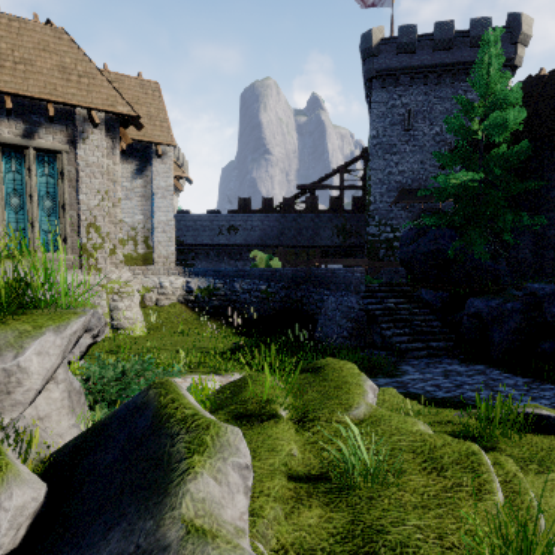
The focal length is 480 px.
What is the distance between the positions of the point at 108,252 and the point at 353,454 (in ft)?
50.3

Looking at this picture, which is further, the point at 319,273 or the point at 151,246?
the point at 151,246

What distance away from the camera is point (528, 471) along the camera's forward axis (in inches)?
192

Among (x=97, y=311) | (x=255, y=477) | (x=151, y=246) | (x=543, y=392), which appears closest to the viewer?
(x=255, y=477)

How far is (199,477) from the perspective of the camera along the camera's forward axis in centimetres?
254

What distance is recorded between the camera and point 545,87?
70.7 ft

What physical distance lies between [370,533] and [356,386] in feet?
8.64

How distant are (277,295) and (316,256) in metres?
20.3

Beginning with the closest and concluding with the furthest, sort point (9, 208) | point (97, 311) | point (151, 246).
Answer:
point (97, 311), point (9, 208), point (151, 246)

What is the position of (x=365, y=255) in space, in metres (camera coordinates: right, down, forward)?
(7.15, -1.54, 39.54)

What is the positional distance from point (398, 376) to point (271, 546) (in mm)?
8391

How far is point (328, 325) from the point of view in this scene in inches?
633

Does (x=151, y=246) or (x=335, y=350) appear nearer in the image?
(x=335, y=350)

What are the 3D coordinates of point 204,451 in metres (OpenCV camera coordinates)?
(-0.44, 1.04, 2.73)

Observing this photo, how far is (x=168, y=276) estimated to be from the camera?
67.1 feet

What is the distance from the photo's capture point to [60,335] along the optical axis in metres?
4.34

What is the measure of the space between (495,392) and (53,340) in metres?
8.69

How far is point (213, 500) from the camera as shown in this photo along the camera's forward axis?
8.21 feet

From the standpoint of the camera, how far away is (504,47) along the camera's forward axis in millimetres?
36868

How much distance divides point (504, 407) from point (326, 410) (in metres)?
2.15

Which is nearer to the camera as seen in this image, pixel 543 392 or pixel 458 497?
pixel 458 497

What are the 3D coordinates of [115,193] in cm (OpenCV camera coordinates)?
(-593, -293, 1808)

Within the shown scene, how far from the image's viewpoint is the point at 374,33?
3849cm
